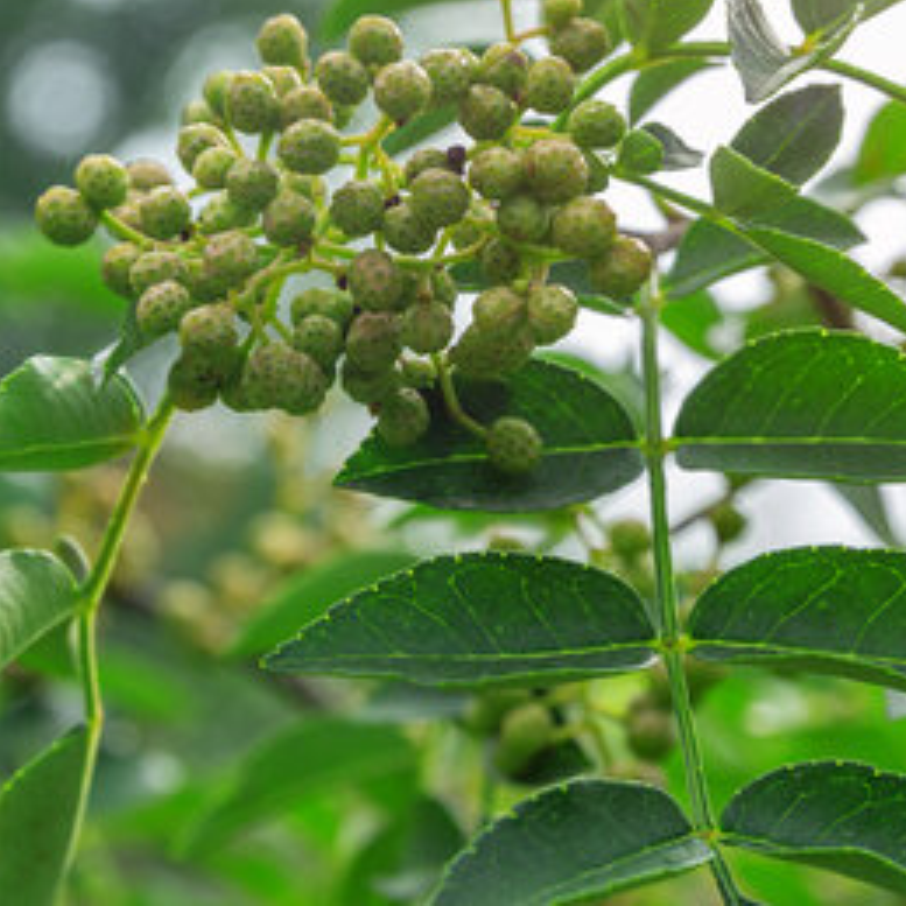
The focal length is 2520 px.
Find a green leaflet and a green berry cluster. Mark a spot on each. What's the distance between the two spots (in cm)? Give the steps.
Green leaflet: pixel (890, 631), depth ≈ 23.9 cm
Green berry cluster: pixel (372, 218), depth ≈ 25.0 cm
Offset in the image plane ≈ 6.3 cm
Depth offset = 25.0 - 23.9 = 1.1 cm
Straight-line distance = √(offset in the image plane² + depth offset²) = √(6.3² + 1.1²) = 6.4 cm
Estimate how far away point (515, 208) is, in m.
0.245
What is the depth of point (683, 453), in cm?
26.3
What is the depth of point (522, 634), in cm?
25.0
